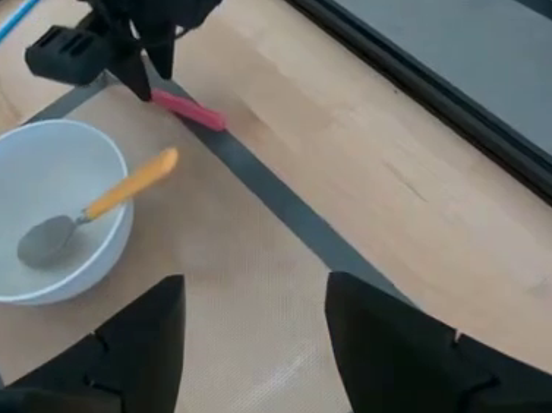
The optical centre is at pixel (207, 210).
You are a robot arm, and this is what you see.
hey, could you tell me where the pink handle is compared to the gripper's fingertips? i'd like x, y, z in centimetres, with the camera's axes being x right, y down, z forward.

-3.5, -11.5, 33.2

